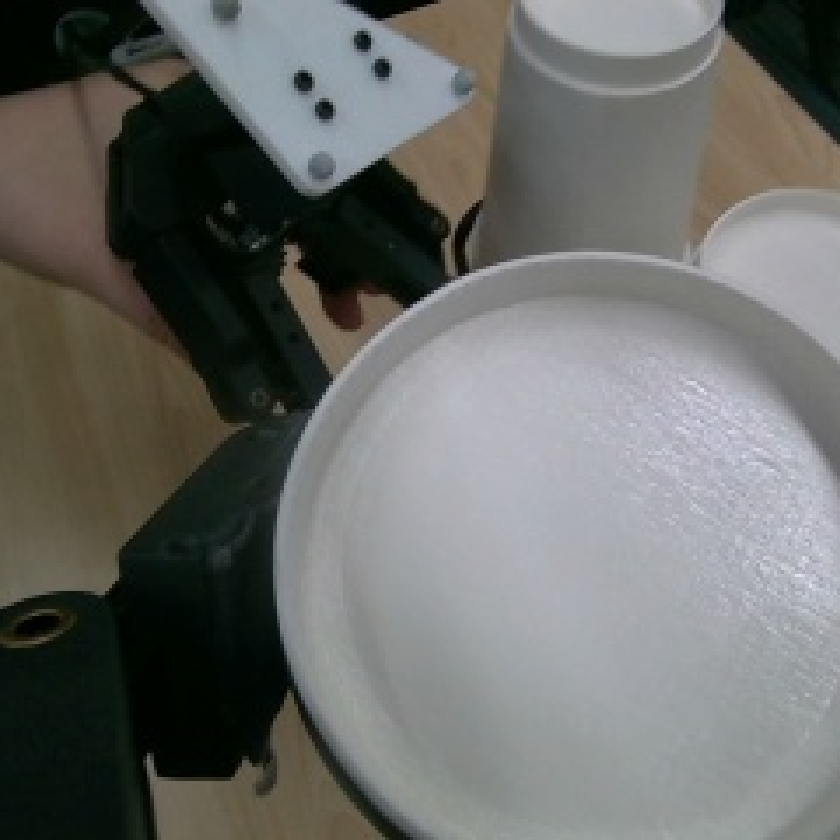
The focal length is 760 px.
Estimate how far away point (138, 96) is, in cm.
22.9
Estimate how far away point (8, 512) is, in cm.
40.2
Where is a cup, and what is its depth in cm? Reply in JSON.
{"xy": [610, 61], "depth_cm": 20.6}
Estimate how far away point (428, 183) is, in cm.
51.2
